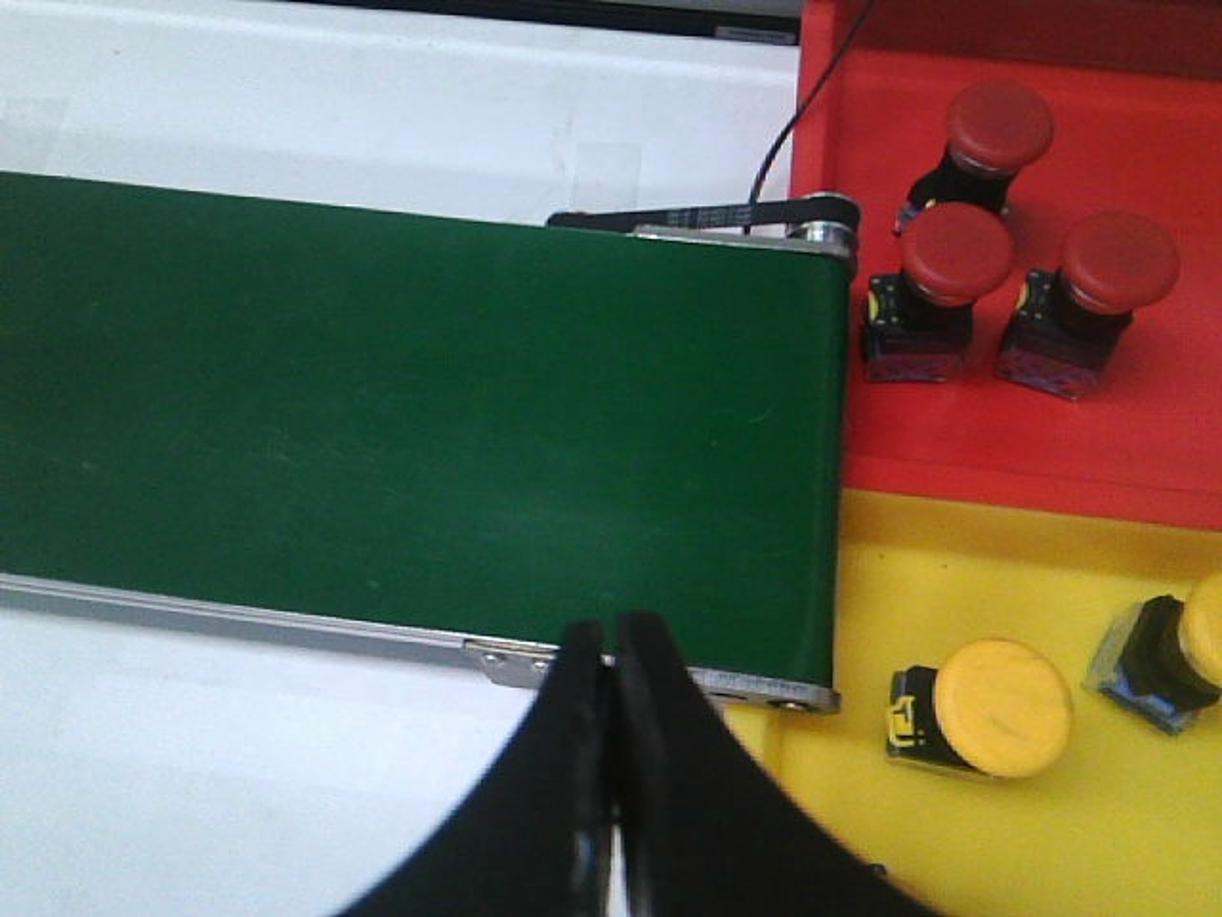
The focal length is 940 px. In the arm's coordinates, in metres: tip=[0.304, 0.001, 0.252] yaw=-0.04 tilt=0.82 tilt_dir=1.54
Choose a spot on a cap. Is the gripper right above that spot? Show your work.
Cap: pixel (1003, 707)
Going straight down, the gripper lands at: (639, 832)
Gap right in the image ≈ 0.103 m
Gap up in the image ≈ 0.026 m
Image right, in the arm's axes = (cos(yaw), sin(yaw)) = (cos(-0.04), sin(-0.04)) = (0.999, -0.040)
Image up, in the arm's axes = (-sin(yaw), cos(yaw)) = (0.040, 0.999)
Move = gap right × image right + gap up × image up = 0.103 × (0.999, -0.040) + 0.026 × (0.040, 0.999) = (0.104, 0.022) m
Target = tip + move = (0.304, 0.001) + (0.104, 0.022) = (0.408, 0.023) m
Length of the move = √(0.104² + 0.022²) = 0.106 m
Lined up (within 0.02 m)? 0.106 ≥ 0.02, so no
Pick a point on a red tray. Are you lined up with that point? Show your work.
Red tray: pixel (1131, 449)
Going straight down, the gripper lands at: (639, 832)
Gap right in the image ≈ 0.197 m
Gap up in the image ≈ 0.136 m
Image right, in the arm's axes = (cos(yaw), sin(yaw)) = (cos(-0.04), sin(-0.04)) = (0.999, -0.040)
Image up, in the arm's axes = (-sin(yaw), cos(yaw)) = (0.040, 0.999)
Move = gap right × image right + gap up × image up = 0.197 × (0.999, -0.040) + 0.136 × (0.040, 0.999) = (0.202, 0.128) m
Target = tip + move = (0.304, 0.001) + (0.202, 0.128) = (0.506, 0.129) m
Length of the move = √(0.202² + 0.128²) = 0.239 m
Lined up (within 0.02 m)? 0.239 ≥ 0.02, so no
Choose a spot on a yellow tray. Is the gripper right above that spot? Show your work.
Yellow tray: pixel (1110, 835)
Going straight down, the gripper lands at: (639, 832)
Gap right in the image ≈ 0.158 m
Gap up in the image ≈ -0.003 m
Image right, in the arm's axes = (cos(yaw), sin(yaw)) = (cos(-0.04), sin(-0.04)) = (0.999, -0.040)
Image up, in the arm's axes = (-sin(yaw), cos(yaw)) = (0.040, 0.999)
Move = gap right × image right + gap up × image up = 0.158 × (0.999, -0.040) + (-0.003) × (0.040, 0.999) = (0.158, -0.009) m
Target = tip + move = (0.304, 0.001) + (0.158, -0.009) = (0.462, -0.008) m
Length of the move = √(0.158² + (-0.009)²) = 0.158 m
Lined up (within 0.02 m)? 0.158 ≥ 0.02, so no
